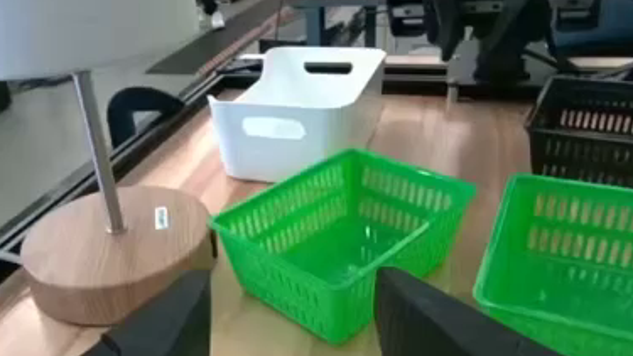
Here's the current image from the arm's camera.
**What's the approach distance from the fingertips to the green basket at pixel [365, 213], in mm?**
Around 324 millimeters to go.

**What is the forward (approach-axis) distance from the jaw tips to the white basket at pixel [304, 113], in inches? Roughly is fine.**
Roughly 14 inches ahead of the tips.

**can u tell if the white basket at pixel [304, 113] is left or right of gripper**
The answer is right.

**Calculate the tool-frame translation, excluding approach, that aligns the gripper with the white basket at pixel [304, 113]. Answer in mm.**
Aligning the claw with the white basket at pixel [304, 113] in gripper coordinates takes 34 millimeters to the right and 34 millimeters down.

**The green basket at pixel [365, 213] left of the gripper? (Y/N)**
N

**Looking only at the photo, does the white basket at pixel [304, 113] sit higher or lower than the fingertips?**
The white basket at pixel [304, 113] is higher in the photo.

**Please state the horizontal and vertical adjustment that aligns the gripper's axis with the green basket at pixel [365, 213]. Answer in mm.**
Go 83 millimeters to the right and 109 millimeters down.

